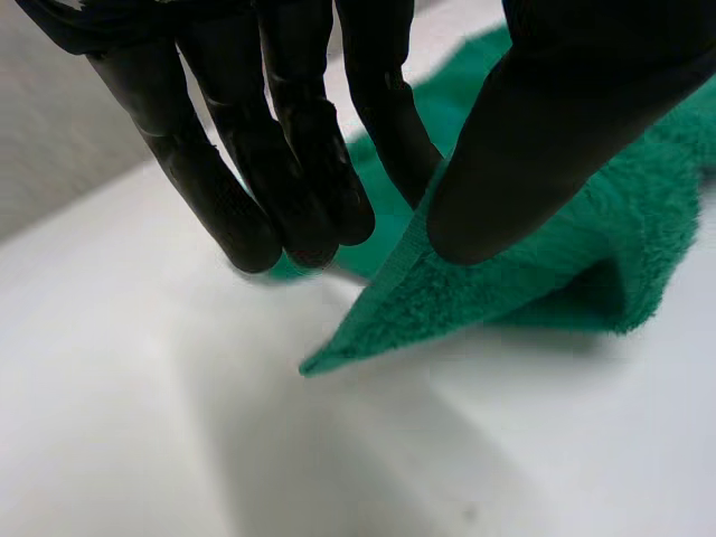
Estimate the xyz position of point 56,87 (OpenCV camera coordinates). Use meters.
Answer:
(-0.319, -0.195, 0.458)

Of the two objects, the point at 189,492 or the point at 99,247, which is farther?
the point at 99,247

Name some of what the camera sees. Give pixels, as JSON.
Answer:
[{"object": "green towel", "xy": [537, 270]}]

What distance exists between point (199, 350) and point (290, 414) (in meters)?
0.089

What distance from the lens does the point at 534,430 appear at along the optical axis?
19.0 centimetres

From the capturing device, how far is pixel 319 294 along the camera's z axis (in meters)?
0.288

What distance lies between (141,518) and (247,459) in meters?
0.059

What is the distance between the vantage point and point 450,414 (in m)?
0.204

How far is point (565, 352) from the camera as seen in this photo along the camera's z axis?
0.693 feet

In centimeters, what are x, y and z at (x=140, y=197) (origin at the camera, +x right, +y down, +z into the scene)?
(-22.6, -7.7, 45.2)

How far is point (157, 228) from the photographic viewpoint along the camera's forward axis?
413mm

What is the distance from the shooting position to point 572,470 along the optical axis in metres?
0.177

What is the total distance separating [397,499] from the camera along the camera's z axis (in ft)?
0.613

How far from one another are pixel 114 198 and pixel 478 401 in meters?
0.422

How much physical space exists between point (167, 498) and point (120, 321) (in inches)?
6.78

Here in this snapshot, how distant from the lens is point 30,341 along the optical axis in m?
0.335

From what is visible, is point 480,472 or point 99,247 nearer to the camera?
point 480,472

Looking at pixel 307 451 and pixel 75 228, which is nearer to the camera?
pixel 307 451
